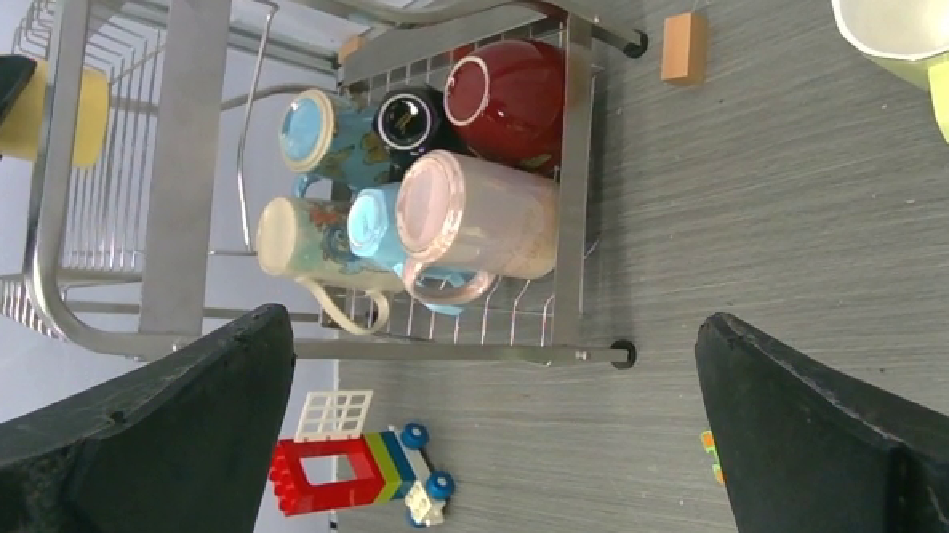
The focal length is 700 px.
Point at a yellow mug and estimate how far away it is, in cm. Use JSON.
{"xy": [941, 2], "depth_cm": 40.1}
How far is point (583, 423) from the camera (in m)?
0.596
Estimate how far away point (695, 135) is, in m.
0.541
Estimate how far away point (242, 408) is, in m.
0.119
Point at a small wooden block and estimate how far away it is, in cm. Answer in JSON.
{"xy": [687, 26], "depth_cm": 52.8}
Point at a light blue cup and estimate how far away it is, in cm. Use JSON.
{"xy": [333, 148], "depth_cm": 65.9}
